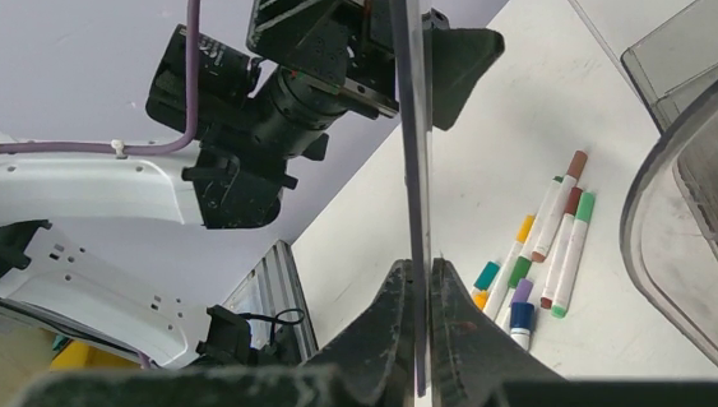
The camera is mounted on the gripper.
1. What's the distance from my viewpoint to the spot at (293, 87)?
About 38.8 centimetres
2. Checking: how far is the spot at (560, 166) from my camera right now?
About 55.5 centimetres
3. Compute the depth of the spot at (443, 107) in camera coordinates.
About 34.7 centimetres
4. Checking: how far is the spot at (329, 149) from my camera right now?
About 88.2 centimetres
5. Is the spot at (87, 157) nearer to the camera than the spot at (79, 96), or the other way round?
The spot at (87, 157)
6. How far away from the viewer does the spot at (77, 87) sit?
About 78.2 centimetres
